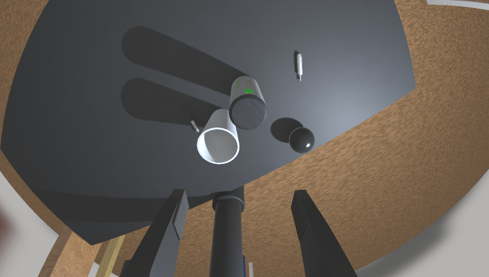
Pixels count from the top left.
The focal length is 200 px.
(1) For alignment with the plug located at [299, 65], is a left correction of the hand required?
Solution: Nope
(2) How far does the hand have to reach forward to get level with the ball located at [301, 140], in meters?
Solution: Roughly 0.242 m
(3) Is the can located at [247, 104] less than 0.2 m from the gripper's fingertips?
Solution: Yep
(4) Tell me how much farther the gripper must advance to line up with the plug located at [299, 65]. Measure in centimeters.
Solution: Roughly 28.1 cm
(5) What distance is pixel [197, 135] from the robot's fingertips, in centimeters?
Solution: Roughly 32.1 cm
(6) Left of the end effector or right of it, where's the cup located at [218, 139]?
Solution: Left
